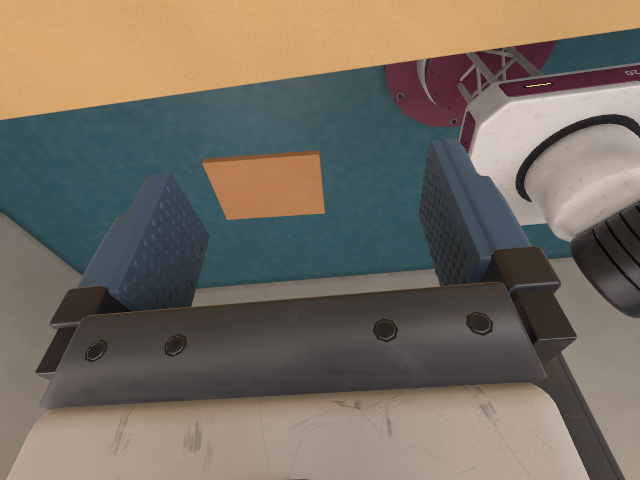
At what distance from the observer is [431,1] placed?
15.35 inches

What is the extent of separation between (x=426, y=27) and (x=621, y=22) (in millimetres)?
251

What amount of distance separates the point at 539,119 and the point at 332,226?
1.285 meters

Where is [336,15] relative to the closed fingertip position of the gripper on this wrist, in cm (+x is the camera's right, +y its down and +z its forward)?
(2.7, -26.4, 27.0)

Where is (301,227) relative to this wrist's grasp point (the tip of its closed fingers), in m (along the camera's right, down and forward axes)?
(-0.098, -0.052, 1.670)

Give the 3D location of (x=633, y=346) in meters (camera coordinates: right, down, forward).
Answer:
(1.642, 0.558, 1.663)

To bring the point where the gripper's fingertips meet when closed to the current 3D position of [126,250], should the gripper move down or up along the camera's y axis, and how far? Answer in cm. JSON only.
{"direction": "down", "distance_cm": 2.2}

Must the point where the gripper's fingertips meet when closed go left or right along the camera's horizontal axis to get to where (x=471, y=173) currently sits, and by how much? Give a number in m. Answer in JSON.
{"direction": "right", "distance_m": 0.053}

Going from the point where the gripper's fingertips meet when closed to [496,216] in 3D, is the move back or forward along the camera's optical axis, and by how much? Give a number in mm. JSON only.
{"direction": "back", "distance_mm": 45}

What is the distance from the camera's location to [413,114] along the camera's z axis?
48.79 inches

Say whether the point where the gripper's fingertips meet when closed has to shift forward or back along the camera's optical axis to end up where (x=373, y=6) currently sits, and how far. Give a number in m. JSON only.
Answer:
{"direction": "forward", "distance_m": 0.263}

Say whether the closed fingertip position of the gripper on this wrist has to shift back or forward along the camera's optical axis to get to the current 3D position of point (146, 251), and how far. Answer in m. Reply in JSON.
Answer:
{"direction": "back", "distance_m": 0.029}

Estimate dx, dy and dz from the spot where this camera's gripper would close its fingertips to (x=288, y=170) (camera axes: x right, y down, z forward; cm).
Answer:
(-4.8, -10.2, 42.1)

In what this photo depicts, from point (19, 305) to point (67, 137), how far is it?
3.375 feet

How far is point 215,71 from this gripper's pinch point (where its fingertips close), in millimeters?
413

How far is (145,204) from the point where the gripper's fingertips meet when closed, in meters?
0.058

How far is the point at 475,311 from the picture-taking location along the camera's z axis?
0.204 ft

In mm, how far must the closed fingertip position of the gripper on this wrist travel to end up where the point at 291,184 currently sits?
455

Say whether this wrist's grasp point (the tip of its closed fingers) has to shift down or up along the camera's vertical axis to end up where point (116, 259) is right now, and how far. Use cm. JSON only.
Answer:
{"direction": "down", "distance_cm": 2.4}

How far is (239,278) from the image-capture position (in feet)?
7.193
